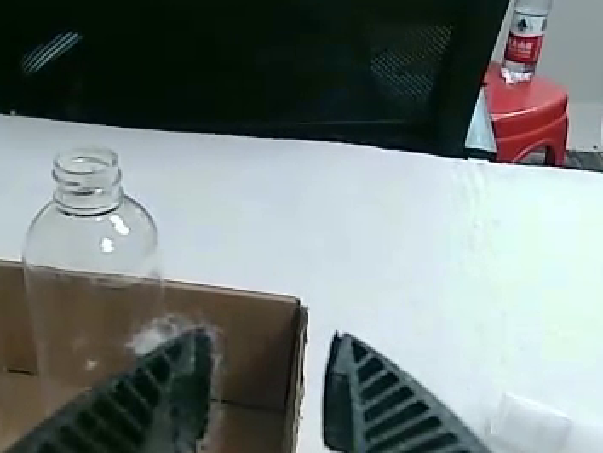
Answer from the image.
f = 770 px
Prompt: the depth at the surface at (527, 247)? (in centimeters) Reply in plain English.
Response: The depth of the surface at (527, 247) is 41.1 cm.

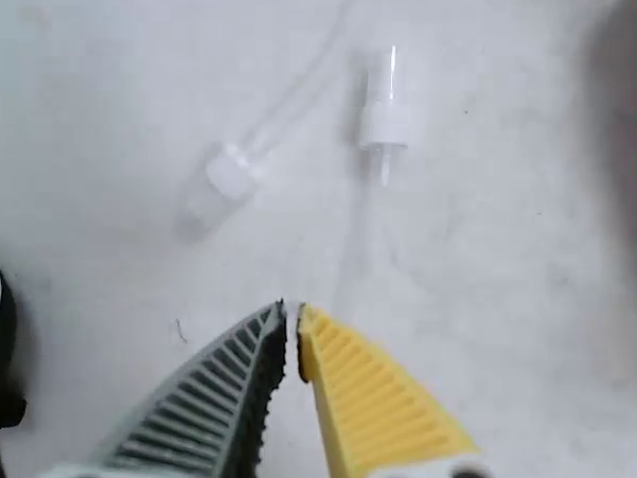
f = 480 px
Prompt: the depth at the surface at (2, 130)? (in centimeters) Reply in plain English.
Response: The depth of the surface at (2, 130) is 27.2 cm.

